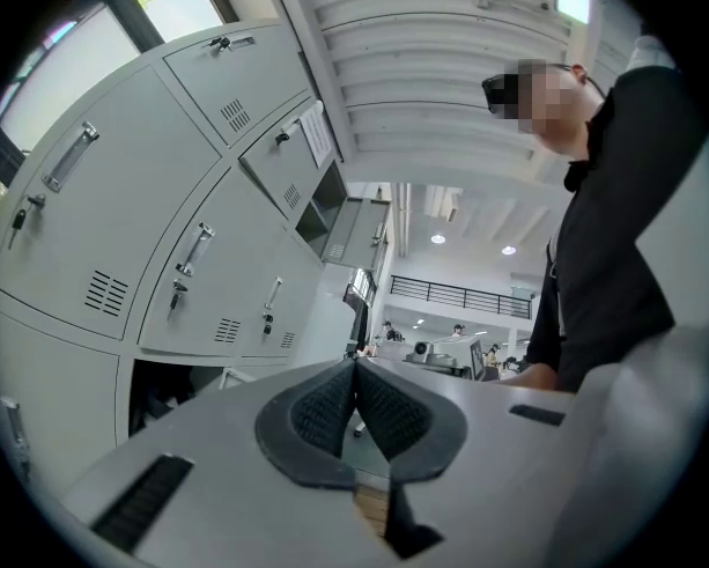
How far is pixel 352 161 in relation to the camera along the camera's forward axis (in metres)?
1.595

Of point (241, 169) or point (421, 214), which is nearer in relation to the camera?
point (241, 169)

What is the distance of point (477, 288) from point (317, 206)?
692.0 cm

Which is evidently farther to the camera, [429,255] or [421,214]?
[429,255]

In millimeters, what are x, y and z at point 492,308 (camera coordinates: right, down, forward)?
(5130, 951, 5480)

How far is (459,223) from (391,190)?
2523mm

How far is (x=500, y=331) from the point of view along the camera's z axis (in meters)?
5.194

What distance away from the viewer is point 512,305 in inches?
205.05

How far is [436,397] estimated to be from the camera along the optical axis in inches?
2.52

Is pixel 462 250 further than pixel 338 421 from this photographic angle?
Yes

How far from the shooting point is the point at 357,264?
77.0 cm

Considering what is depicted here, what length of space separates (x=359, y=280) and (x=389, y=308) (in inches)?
118.52

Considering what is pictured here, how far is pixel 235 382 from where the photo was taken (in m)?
0.426

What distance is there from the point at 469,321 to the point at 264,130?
7.168m

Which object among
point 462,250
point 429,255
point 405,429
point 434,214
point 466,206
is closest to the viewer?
point 405,429

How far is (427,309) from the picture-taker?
6.173m

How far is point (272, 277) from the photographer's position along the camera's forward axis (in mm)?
520

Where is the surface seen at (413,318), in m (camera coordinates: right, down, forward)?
(2.222, 1.323, 6.324)

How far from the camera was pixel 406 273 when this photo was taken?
6.620m

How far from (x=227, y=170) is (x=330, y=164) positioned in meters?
0.498

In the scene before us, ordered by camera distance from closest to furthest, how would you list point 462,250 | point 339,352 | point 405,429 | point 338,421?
point 405,429, point 338,421, point 339,352, point 462,250

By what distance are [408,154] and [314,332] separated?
5.949 feet

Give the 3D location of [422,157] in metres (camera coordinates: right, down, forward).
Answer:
(0.662, -1.220, 1.387)
